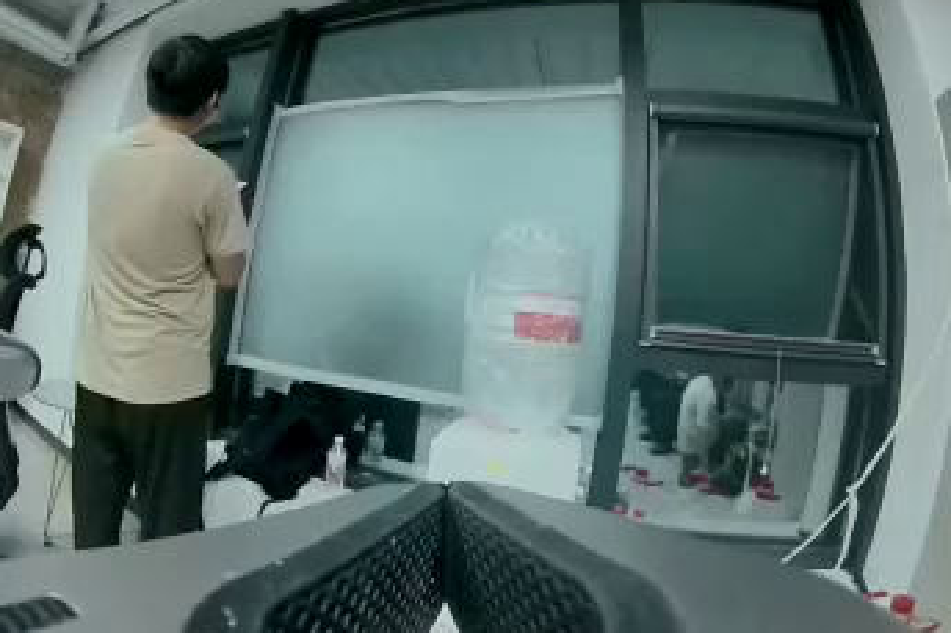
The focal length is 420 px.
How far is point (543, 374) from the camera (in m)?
0.830
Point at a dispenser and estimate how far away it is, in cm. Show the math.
Position in the image: (521, 451)
Endpoints: (433, 443), (578, 466)
Size in pixels = √((578 − 433)² + (466 − 443)²) = 147 px
Physical size ≈ 29.1 cm
Distance = focal length × physical size ÷ size in pixels = 420 × 29.1 ÷ 147 = 83.1 cm
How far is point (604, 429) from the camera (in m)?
1.228
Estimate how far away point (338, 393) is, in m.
1.724
